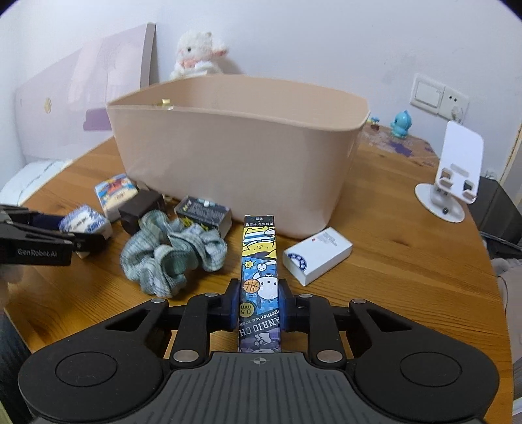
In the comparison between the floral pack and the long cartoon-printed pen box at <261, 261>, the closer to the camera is the long cartoon-printed pen box.
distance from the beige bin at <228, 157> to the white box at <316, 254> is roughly 10.9 cm
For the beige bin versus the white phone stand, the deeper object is the white phone stand.
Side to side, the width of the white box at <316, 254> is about 3.4 cm.
